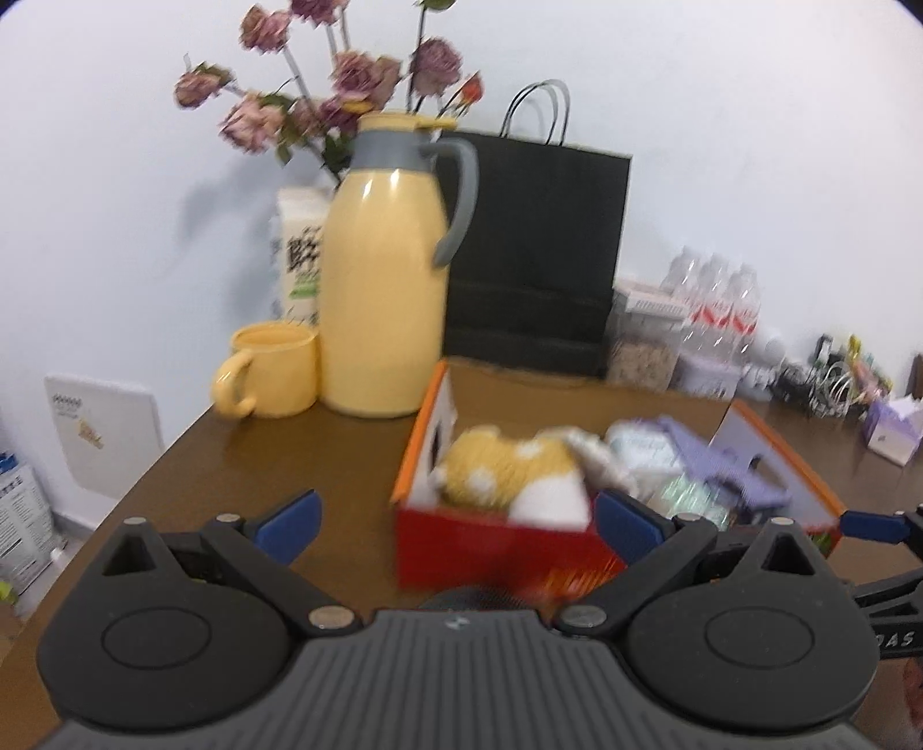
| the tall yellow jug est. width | 5.2 in |
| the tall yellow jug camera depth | 15.7 in |
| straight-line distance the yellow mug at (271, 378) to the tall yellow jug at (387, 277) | 6.0 in |
